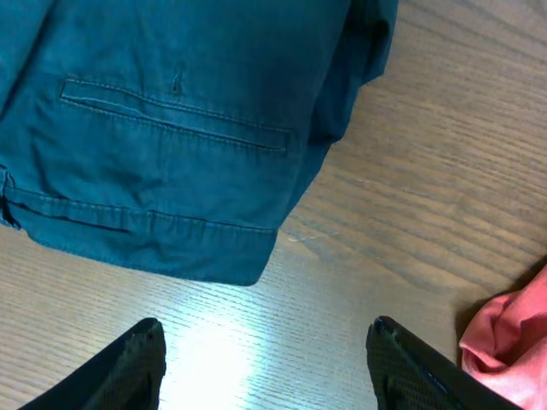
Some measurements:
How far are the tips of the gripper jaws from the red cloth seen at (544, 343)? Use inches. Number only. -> 10.3
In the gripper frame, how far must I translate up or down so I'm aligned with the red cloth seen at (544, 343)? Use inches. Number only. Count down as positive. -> 5.0
